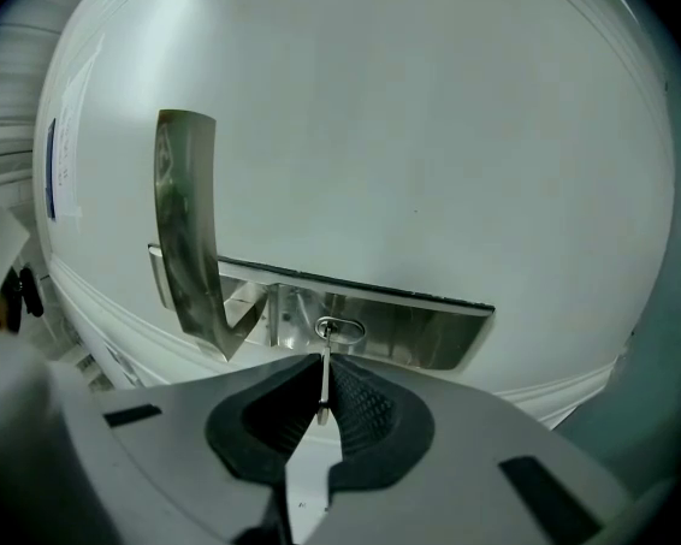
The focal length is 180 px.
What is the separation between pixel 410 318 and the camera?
12.8 centimetres

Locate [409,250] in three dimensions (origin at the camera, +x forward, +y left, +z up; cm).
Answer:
(11.7, -4.6, 1.4)

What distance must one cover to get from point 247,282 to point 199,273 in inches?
2.12

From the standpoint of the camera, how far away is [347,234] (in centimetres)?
11.5

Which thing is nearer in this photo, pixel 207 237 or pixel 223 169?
pixel 207 237

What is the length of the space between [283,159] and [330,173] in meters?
0.03

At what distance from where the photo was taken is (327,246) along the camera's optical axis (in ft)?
0.39

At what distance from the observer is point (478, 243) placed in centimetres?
11.1

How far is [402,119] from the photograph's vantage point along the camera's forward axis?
0.282 feet

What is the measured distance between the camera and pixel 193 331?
0.234ft

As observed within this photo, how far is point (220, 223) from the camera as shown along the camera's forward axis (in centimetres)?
11.7

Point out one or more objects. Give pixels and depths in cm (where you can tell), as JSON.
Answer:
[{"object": "thin metal key", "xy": [325, 381]}, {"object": "keyhole", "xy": [329, 329], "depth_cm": 13.3}]

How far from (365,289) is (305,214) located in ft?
0.21

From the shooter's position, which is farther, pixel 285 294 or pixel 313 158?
pixel 285 294

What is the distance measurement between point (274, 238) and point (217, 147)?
8.0cm

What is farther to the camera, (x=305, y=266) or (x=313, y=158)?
(x=305, y=266)

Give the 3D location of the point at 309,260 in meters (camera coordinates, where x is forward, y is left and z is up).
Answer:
(0.124, 0.021, 0.008)

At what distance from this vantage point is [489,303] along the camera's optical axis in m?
0.13
